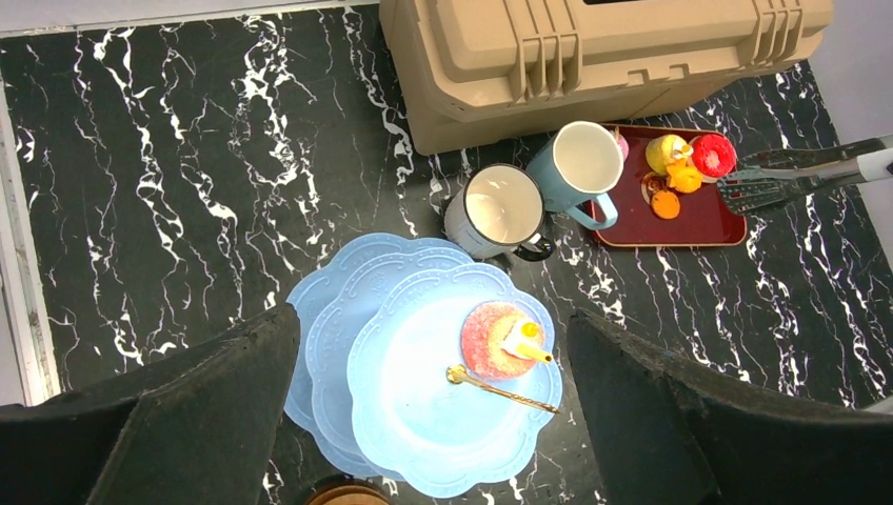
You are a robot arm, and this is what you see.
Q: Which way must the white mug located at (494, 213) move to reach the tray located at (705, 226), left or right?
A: right
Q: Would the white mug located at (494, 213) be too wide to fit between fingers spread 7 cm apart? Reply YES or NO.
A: YES
